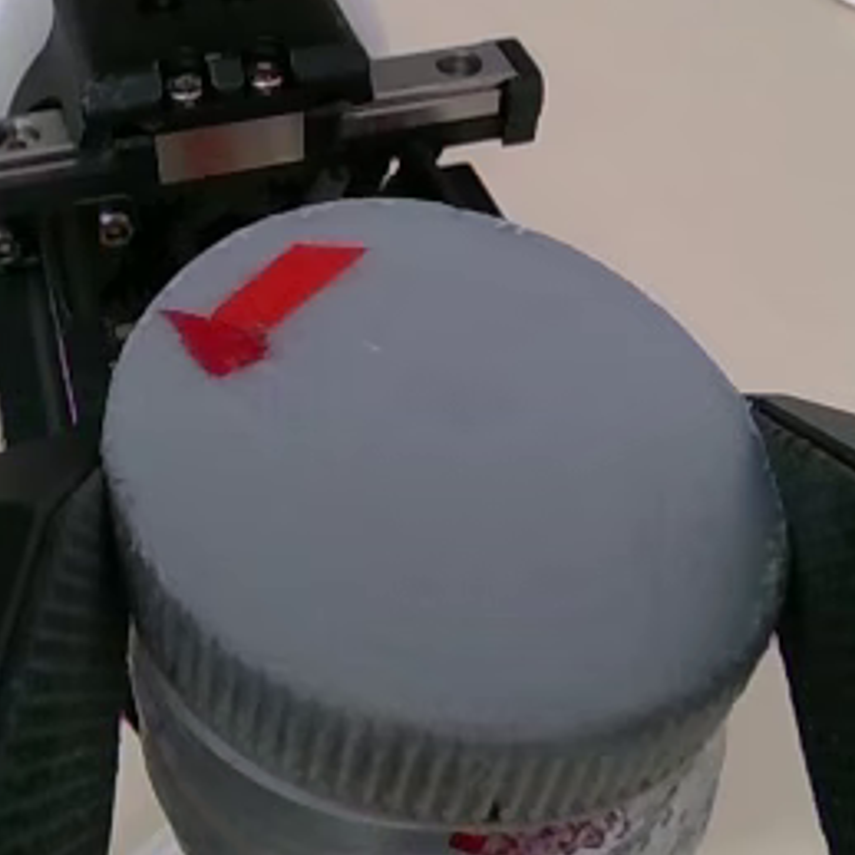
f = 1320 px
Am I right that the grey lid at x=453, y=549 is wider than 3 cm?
Yes
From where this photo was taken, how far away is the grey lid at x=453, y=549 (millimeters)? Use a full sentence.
In this image, the depth of the grey lid at x=453, y=549 is roughly 84 mm.
